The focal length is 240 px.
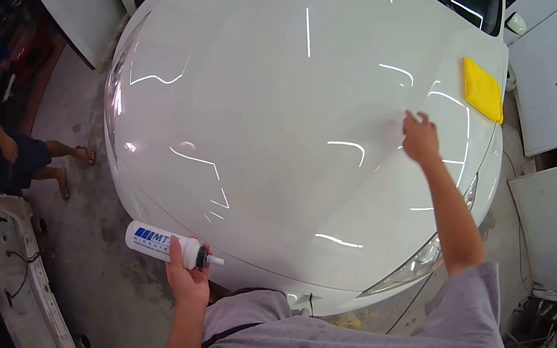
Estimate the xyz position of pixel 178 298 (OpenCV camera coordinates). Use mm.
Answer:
(-180, 213, 343)

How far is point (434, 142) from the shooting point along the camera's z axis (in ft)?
1.422

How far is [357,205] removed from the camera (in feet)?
2.024

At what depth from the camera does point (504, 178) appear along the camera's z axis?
159.7 centimetres

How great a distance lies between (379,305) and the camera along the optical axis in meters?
1.290

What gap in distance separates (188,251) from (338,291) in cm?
50.9

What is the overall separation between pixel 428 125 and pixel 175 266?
0.599 m

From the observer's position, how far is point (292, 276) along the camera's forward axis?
2.275 ft

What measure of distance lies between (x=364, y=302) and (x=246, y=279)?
1.383 feet

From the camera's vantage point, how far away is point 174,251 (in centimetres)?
37.0

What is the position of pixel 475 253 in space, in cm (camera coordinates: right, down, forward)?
(32.3, 13.3, 27.4)

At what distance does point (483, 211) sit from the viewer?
24.63 inches

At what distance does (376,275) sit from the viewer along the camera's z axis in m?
0.676

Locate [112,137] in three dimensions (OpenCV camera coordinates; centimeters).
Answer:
(-63.6, -13.6, 72.6)

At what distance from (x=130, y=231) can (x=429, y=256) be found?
825mm

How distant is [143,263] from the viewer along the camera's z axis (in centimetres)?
130.6
